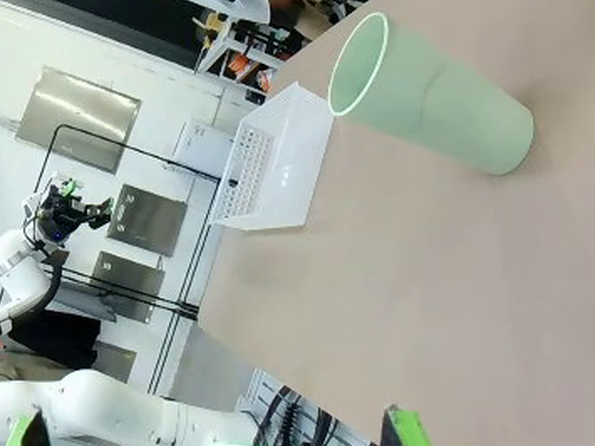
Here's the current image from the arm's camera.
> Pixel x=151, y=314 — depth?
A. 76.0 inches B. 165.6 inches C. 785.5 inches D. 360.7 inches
B
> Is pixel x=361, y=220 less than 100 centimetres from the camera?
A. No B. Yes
B
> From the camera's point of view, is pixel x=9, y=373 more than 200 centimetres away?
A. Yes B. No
A
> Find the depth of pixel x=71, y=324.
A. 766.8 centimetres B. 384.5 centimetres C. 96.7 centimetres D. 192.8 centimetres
B
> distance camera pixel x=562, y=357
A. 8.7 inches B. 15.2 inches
B
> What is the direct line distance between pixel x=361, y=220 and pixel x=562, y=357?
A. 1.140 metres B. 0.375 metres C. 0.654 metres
B
